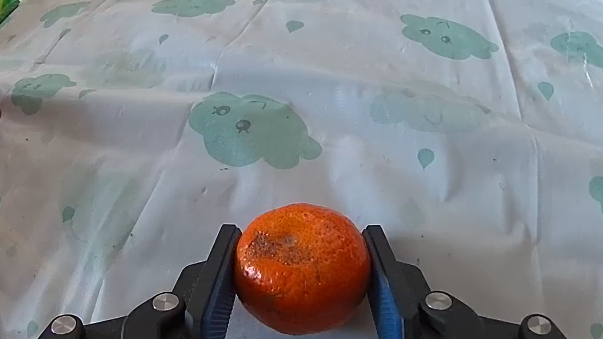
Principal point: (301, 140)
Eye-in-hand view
<question>Roughly where is the tangerine relative to the camera, in centimetres? Use x forward, y left, z up for the axes and give x, y, z.</question>
<answer>(9.1, -0.1, -3.3)</answer>
